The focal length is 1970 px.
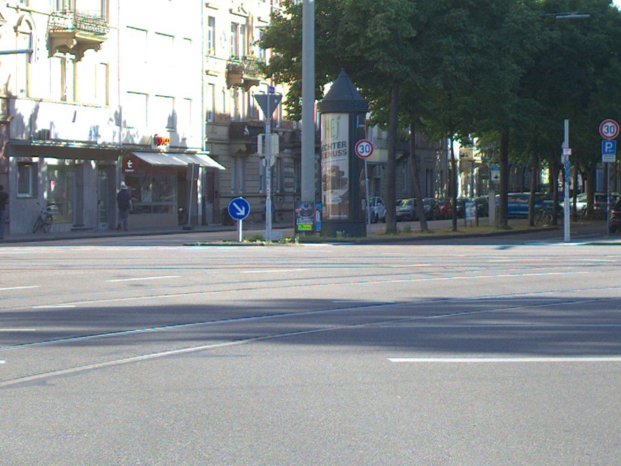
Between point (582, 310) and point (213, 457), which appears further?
point (582, 310)

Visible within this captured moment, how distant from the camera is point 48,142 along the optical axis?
77.0m

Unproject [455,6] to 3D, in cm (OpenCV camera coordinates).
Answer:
(492, -763, 6677)

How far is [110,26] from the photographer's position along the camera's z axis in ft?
261

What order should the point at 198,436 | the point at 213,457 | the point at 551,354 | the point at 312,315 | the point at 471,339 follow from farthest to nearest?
the point at 312,315 > the point at 471,339 > the point at 551,354 > the point at 198,436 > the point at 213,457

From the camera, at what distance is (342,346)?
16.7 meters

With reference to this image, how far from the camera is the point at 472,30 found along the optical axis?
6769cm

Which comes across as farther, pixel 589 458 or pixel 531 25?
pixel 531 25

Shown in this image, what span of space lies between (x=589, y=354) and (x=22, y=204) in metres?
55.0

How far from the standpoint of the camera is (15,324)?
61.9 ft

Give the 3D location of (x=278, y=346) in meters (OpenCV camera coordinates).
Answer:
(-0.28, 0.95, 16.67)

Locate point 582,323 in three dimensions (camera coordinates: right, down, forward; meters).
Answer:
(2.67, 0.88, 19.36)

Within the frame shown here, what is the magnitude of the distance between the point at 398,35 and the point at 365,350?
161 ft

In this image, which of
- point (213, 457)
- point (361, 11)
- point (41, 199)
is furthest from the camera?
point (41, 199)

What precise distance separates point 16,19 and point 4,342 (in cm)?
5831

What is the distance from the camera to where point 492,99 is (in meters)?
78.3

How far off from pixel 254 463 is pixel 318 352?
605cm

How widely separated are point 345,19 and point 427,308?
4646 cm

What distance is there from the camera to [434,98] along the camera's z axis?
72.9 metres

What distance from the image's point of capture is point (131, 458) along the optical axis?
10199mm

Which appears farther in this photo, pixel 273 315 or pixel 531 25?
pixel 531 25

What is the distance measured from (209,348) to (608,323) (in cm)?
486

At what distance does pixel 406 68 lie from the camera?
66210mm
